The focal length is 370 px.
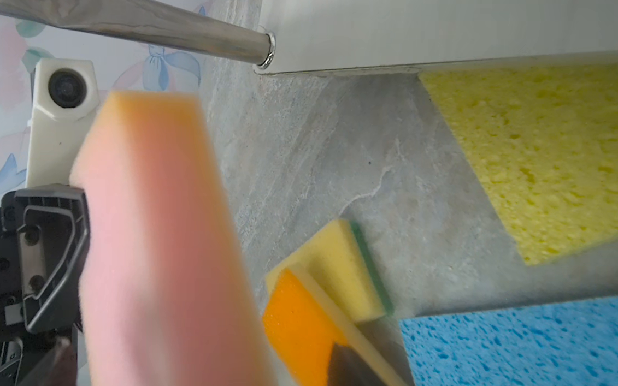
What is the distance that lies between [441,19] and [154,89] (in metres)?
0.540

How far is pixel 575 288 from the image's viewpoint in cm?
22.0

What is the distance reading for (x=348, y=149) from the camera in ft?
1.091

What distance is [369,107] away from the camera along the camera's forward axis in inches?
12.54

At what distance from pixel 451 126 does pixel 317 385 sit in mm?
193

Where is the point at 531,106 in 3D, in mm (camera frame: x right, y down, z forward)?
(106, -42, 218)

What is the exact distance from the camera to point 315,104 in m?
0.371

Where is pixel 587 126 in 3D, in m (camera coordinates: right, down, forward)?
(0.118, -0.029, 0.203)

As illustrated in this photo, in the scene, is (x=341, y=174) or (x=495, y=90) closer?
(x=495, y=90)

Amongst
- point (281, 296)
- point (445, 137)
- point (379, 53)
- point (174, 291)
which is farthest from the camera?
point (281, 296)

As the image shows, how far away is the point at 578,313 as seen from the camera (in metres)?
0.204

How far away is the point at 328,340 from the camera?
0.927 feet

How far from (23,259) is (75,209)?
0.058m

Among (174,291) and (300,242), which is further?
(300,242)

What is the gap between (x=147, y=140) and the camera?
0.094 meters

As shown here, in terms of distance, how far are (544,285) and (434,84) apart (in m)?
0.116

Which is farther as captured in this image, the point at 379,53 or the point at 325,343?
the point at 325,343

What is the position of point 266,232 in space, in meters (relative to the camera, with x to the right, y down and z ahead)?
(-0.051, 0.041, 0.423)

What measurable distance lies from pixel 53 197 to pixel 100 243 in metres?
0.057

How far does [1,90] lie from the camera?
45.1cm

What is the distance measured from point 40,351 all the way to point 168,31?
0.237 m

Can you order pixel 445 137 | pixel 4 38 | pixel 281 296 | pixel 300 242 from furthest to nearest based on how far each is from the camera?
pixel 4 38, pixel 300 242, pixel 281 296, pixel 445 137

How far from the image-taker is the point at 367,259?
31.2 centimetres
